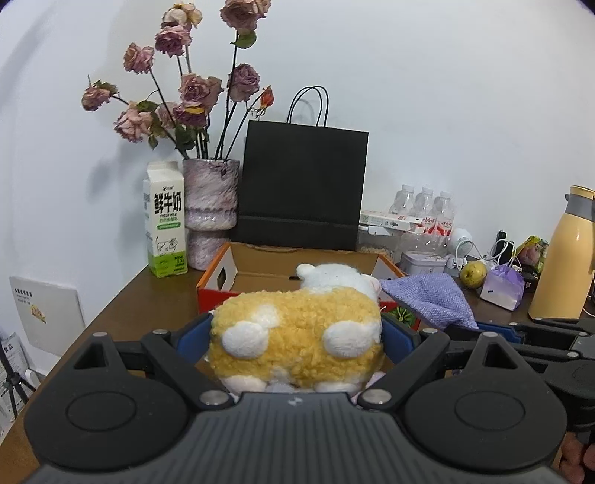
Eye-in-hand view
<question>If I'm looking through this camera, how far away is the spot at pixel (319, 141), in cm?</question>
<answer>53.2 centimeters</answer>
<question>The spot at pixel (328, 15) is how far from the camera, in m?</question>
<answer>0.529 meters</answer>
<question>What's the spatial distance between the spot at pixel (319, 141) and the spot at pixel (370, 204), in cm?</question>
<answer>23.8 centimeters</answer>
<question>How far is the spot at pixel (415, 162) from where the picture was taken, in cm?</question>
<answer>66.4 centimeters</answer>
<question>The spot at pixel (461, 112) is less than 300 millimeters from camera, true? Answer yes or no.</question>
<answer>no</answer>
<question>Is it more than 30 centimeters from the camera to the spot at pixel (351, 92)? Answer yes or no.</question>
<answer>yes</answer>
